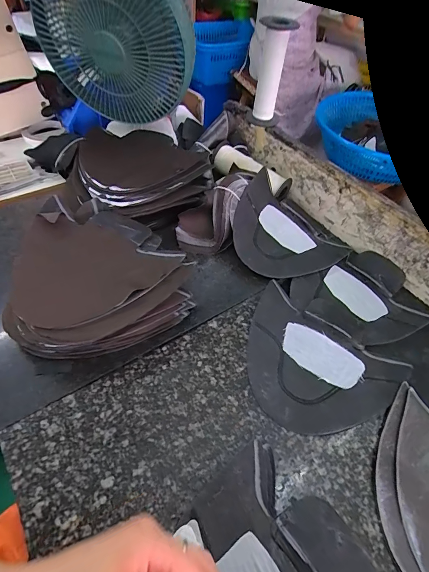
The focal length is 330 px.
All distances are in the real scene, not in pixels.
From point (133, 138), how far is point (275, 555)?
0.60 metres

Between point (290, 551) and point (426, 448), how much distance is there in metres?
0.17

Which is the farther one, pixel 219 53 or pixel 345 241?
pixel 219 53

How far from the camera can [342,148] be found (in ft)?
4.41

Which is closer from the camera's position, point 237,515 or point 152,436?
point 237,515

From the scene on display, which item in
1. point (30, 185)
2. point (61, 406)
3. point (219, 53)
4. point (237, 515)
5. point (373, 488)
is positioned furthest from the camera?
point (219, 53)

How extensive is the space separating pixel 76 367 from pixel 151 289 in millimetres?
117

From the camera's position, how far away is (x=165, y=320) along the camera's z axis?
377mm

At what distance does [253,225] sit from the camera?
19.18 inches

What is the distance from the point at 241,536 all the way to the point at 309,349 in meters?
0.20

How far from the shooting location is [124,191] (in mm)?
451

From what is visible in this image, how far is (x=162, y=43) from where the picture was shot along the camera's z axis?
0.47 metres

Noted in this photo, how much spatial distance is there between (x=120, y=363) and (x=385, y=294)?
376mm

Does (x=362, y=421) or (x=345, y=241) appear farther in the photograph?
(x=345, y=241)

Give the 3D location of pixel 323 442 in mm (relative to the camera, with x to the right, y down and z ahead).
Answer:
(107, 153, 321)

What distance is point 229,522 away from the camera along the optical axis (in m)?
0.26

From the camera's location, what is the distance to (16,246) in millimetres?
477

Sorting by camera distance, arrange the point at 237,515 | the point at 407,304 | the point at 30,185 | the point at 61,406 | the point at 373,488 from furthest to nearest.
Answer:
the point at 30,185 > the point at 407,304 > the point at 61,406 > the point at 373,488 > the point at 237,515

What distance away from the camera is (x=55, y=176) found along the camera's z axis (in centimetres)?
62.6

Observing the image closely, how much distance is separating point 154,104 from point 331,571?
0.67 metres

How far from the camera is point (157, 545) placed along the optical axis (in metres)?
0.19

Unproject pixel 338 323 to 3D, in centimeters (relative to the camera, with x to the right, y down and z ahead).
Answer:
(16.0, 4.8, 42.3)

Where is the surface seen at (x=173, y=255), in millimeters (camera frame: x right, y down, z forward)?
(-52, -38, 409)
